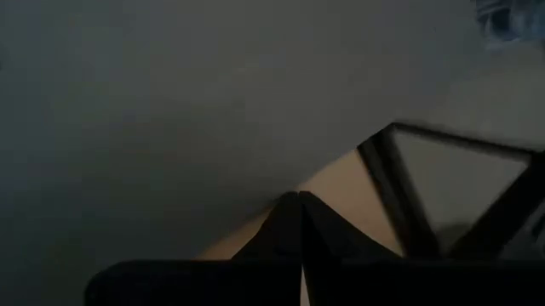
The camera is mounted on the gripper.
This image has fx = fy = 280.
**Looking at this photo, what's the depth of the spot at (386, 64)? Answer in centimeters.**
Around 12.0 cm.

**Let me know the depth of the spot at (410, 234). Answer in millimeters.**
Looks like 127 mm.

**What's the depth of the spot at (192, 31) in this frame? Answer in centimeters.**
Looks like 8.9 cm.

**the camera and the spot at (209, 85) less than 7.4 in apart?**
yes

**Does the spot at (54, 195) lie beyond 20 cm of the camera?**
no

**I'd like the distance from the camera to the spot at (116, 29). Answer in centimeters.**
Its depth is about 8.1 cm.

